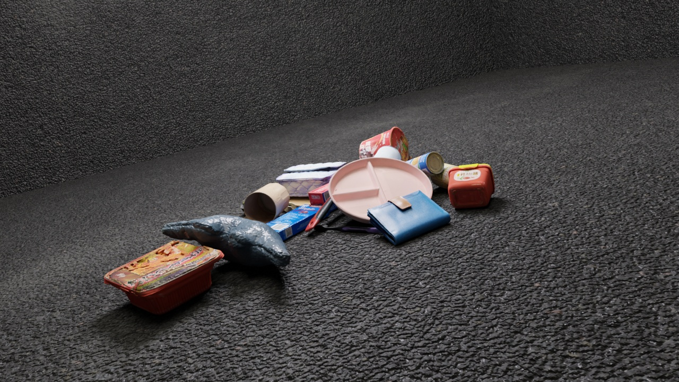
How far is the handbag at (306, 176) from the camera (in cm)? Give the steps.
Edges: (276, 180), (345, 161)
Physical size ≈ 20.0 cm
Size in the image = √((345 − 276)² + (180 − 161)²) = 72 px
Focal length ≈ 490 px
Depth = focal length × physical size ÷ size in the image = 490 × 20.0 ÷ 72 = 136.1 cm
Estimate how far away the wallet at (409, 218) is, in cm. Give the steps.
Edges: (367, 213), (450, 218)
Physical size ≈ 16.4 cm
Size in the image = √((450 − 367)² + (218 − 213)²) = 83 px
Depth = focal length × physical size ÷ size in the image = 490 × 16.4 ÷ 83 = 96.8 cm
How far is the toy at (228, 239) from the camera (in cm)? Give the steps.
Edges: (162, 227), (290, 259)
Physical size ≈ 25.6 cm
Size in the image = √((290 − 162)² + (259 − 227)²) = 132 px
Depth = focal length × physical size ÷ size in the image = 490 × 25.6 ÷ 132 = 95.0 cm
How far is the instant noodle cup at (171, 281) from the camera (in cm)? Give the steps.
Edges: (128, 298), (222, 252)
Physical size ≈ 19.1 cm
Size in the image = √((222 − 128)² + (298 − 252)²) = 105 px
Depth = focal length × physical size ÷ size in the image = 490 × 19.1 ÷ 105 = 89.1 cm
